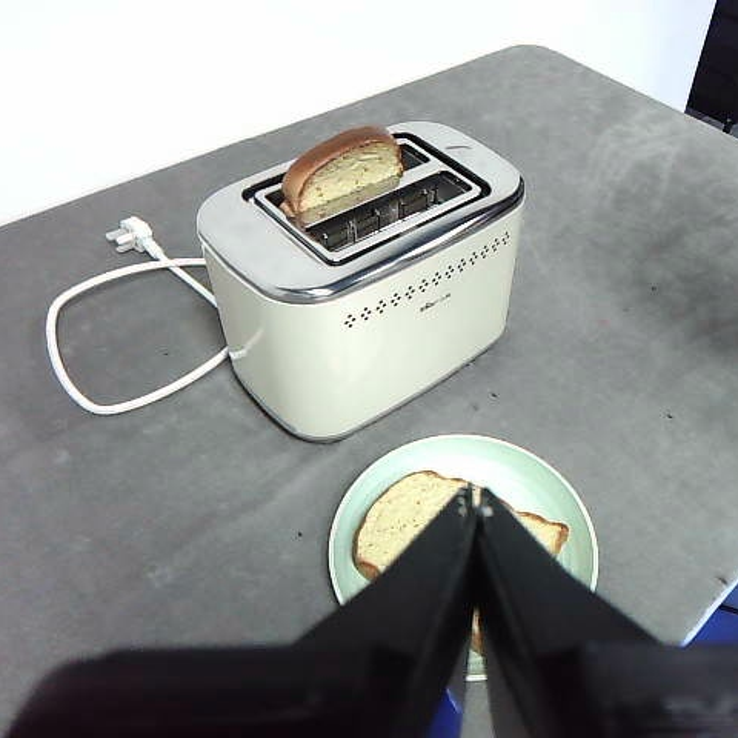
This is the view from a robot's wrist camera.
Prompt: What does the cream toaster measure across, in centimetres? Leave out the unit.
Response: 27.1

Prompt: Seen from the camera, which is farther off, the cream toaster or the pale green plate?
Response: pale green plate

Prompt: Depth estimate for the bread, please. Report lengths in centimetres. Leave out the unit.
Response: 53.2

